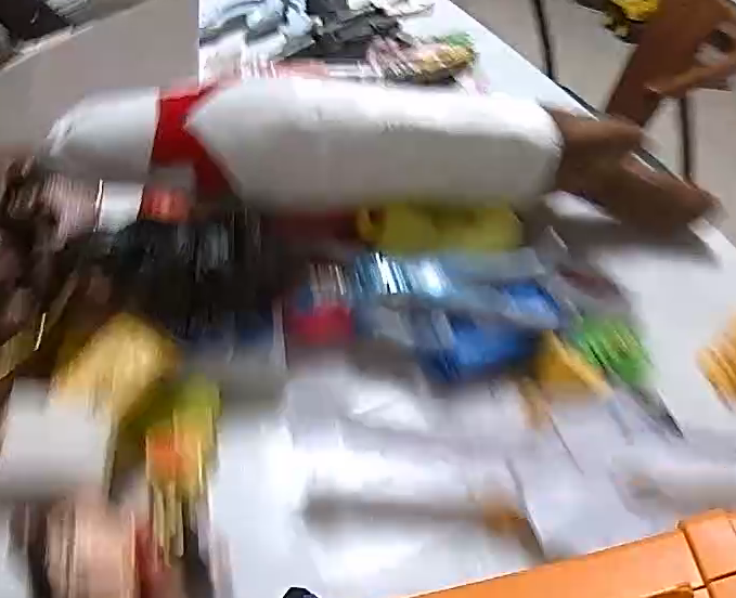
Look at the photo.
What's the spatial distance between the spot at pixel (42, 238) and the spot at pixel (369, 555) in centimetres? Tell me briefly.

~25 cm

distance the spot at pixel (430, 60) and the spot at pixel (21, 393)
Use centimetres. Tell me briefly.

It's about 46 cm.

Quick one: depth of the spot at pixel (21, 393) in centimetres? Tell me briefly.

Roughly 29 cm.

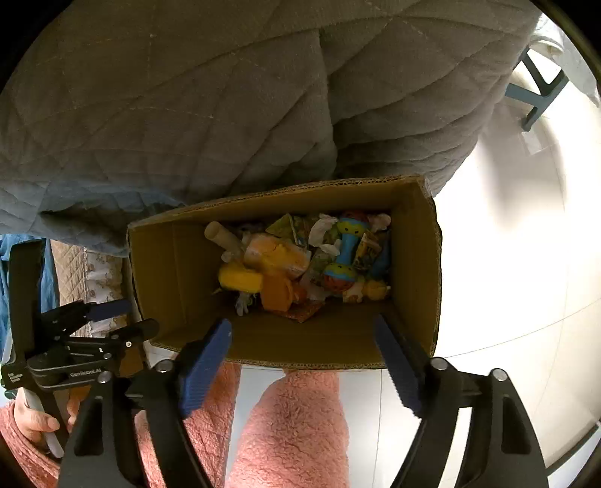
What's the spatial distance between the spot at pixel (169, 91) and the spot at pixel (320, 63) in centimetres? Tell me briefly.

~10 cm

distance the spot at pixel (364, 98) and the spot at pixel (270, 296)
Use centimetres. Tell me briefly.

It's about 35 cm.

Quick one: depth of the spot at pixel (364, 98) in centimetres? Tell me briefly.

Roughly 15 cm.

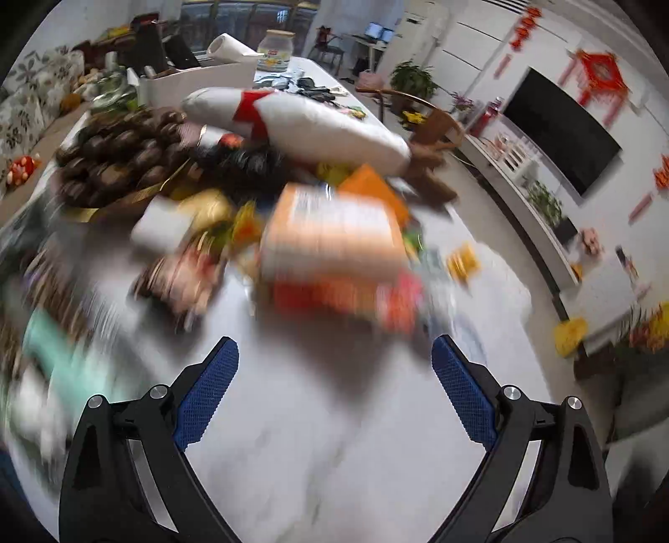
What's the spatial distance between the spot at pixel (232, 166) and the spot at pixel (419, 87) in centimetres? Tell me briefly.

~305 cm

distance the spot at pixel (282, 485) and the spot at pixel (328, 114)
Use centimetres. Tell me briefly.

It's about 34 cm.

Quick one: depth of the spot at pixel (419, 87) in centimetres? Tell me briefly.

Roughly 227 cm.

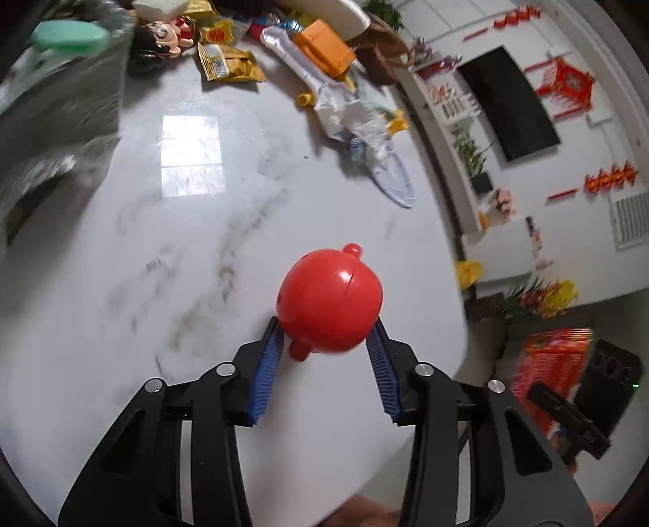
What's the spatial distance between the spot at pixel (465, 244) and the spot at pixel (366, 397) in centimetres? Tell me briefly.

~253 cm

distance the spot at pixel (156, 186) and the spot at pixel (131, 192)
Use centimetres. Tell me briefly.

It's about 2 cm.

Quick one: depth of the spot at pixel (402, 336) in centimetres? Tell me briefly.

Roughly 29 cm.

